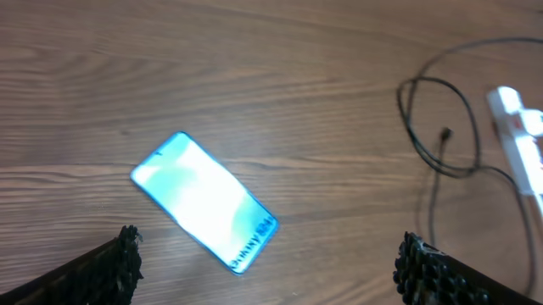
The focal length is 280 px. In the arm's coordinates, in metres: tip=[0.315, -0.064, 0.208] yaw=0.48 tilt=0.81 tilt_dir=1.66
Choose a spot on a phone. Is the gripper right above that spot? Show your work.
Phone: at (198, 193)
Going straight down, the gripper lands at: (194, 236)
Offset right in the picture ≈ 0.001 m
Offset up in the picture ≈ 0.046 m
Picture right, in the arm's axes = (cos(yaw), sin(yaw)) = (cos(0.48), sin(0.48)) = (0.887, 0.462)
Picture up, in the arm's axes = (-sin(yaw), cos(yaw)) = (-0.462, 0.887)
Move = offset right * picture right + offset up * picture up = 0.001 * (0.887, 0.462) + 0.046 * (-0.462, 0.887) = (-0.020, 0.041) m
Target = tip + move = (0.315, -0.064) + (-0.020, 0.041) = (0.295, -0.023) m
Distance to move = sqrt((-0.020)^2 + 0.041^2) = 0.046 m
Lined up (within 0.02 m)? 0.046 >= 0.02, so no
